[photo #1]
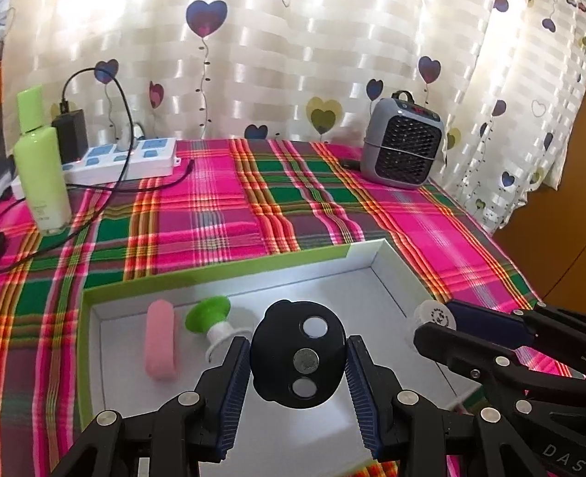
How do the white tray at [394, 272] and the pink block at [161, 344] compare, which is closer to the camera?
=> the pink block
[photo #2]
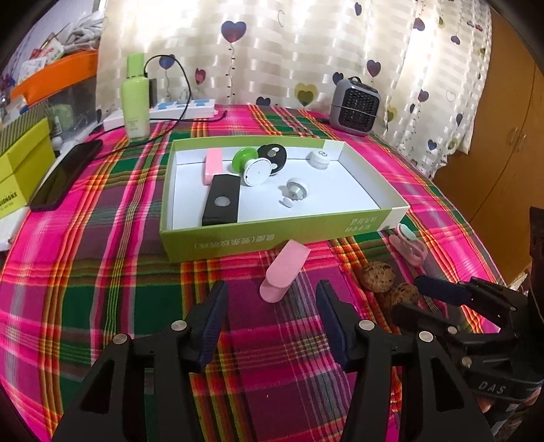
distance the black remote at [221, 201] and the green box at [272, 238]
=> 5.2 centimetres
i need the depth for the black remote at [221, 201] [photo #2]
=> 16.5 centimetres
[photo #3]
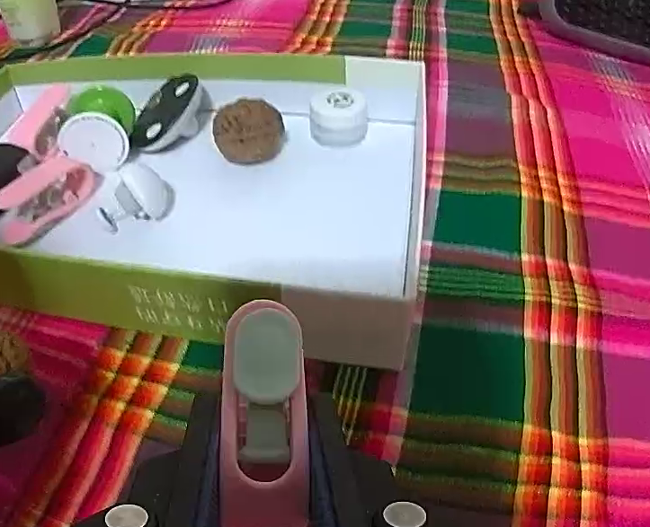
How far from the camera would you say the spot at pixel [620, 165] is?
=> 25.3 centimetres
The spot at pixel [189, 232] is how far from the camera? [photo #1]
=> 25.3 centimetres
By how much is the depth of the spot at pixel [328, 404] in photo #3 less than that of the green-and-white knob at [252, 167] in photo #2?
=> 8.8 centimetres
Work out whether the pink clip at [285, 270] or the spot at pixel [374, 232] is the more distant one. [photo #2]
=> the spot at pixel [374, 232]
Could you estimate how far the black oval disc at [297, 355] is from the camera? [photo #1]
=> 10.6 centimetres
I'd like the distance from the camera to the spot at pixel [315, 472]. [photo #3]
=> 9.6 centimetres
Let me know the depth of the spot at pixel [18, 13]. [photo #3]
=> 36.0 centimetres
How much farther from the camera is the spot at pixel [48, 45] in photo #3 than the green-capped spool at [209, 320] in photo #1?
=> 22.7 centimetres
